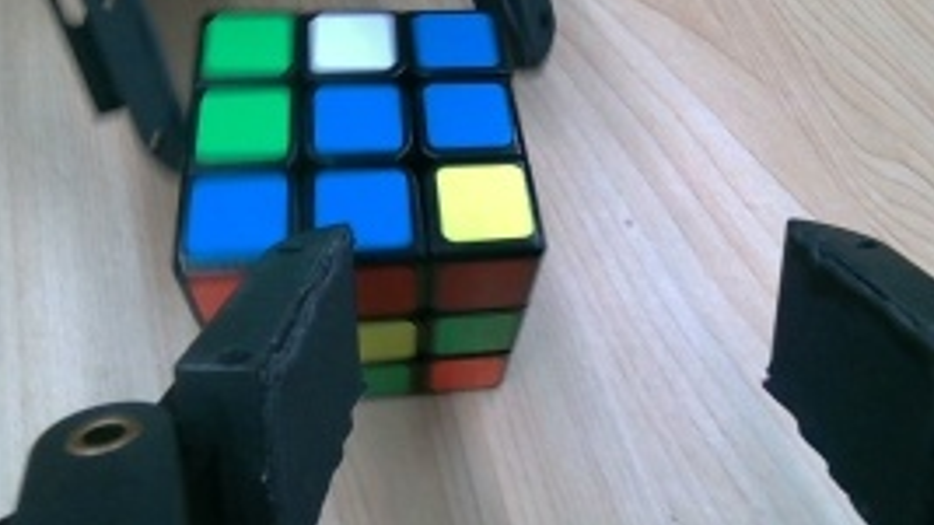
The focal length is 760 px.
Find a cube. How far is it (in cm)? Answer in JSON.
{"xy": [362, 194], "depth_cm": 10.4}
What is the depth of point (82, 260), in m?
0.169
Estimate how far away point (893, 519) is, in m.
0.074
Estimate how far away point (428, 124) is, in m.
0.131
